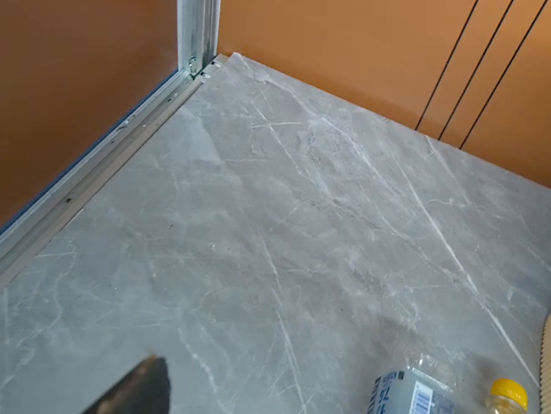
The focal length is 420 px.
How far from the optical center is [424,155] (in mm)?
551

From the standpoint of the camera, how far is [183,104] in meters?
0.535

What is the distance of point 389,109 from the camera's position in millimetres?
589

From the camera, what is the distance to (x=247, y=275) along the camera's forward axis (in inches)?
16.49

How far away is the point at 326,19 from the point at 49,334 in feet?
1.390

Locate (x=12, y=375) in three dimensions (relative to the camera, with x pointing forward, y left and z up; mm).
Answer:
(357, 173, -103)

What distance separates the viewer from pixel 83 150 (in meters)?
0.528

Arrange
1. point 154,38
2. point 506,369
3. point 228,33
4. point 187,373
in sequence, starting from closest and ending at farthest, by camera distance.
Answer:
point 187,373, point 506,369, point 154,38, point 228,33

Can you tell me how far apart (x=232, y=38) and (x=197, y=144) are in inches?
7.90

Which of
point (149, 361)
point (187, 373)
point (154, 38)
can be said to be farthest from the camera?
point (154, 38)

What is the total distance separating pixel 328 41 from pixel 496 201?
0.308 metres

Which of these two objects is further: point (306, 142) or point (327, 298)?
point (306, 142)

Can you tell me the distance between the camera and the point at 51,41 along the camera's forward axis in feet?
1.348

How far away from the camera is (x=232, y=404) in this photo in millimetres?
357

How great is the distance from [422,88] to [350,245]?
0.811ft

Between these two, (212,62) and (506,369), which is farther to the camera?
(212,62)

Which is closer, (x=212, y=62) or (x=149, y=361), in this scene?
(x=149, y=361)

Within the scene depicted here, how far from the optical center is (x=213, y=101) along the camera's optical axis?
0.549m

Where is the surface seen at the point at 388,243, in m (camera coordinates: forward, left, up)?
(0.459, -0.126, -0.037)

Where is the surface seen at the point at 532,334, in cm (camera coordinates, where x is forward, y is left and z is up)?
(41.4, -26.9, -12.7)

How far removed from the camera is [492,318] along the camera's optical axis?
41.9cm

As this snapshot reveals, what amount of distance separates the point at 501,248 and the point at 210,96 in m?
0.406

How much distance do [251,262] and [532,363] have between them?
29.5cm
